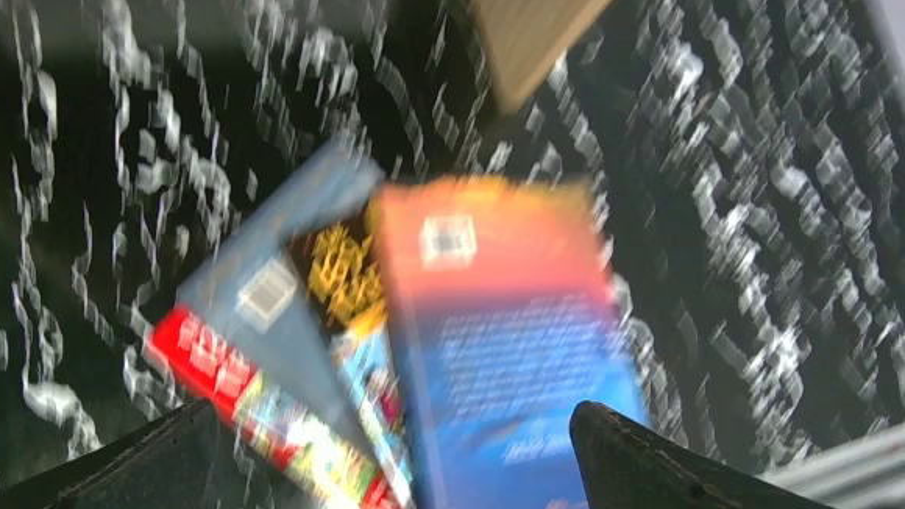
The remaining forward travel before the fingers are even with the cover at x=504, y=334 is 0.149 metres.
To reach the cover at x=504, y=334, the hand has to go right.
